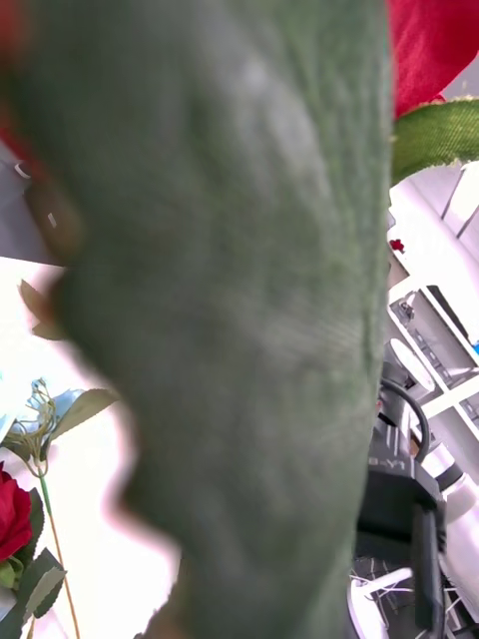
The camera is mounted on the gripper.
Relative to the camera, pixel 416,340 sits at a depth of 204.3 in.
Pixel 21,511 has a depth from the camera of 12.3 in.
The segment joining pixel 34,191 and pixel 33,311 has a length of 78.1 in.
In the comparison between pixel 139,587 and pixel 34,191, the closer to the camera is pixel 139,587.
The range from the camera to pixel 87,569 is 15.3 in.
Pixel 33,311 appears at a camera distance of 21.3 in.
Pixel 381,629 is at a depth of 97.9 in.
